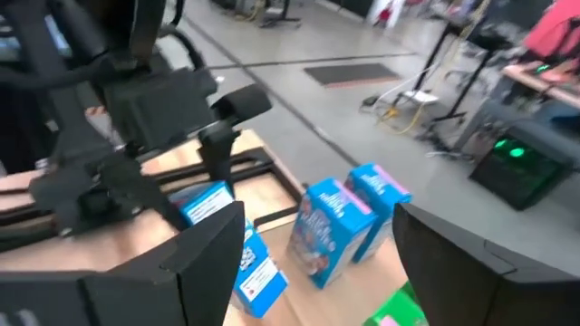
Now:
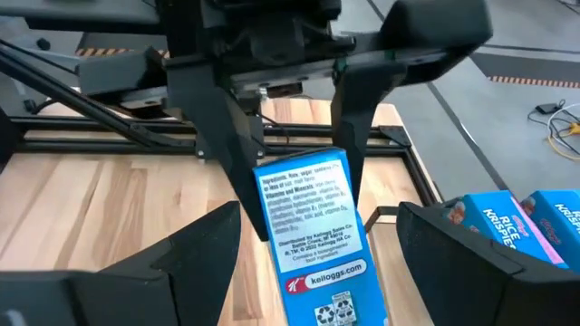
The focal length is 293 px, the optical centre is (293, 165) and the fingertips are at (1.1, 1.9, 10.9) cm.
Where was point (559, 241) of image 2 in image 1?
[369, 199]
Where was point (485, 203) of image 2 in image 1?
[319, 190]
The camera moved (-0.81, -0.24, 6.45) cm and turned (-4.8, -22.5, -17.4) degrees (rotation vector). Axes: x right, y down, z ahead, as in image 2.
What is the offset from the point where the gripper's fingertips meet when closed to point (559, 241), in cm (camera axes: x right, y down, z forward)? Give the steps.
In image 1: (369, 199)
Lens distortion: too large to triangulate
Depth ≈ 23.7 cm
Right of the camera ≈ 21.8 cm
Down from the camera ≈ 6.2 cm
Offset = (right, down, depth) - fingertips = (21.8, 6.2, 23.7) - (1.1, 1.9, 10.9) = (20.7, 4.3, 12.8) cm
If I closed now, would that point be between the fingertips? no
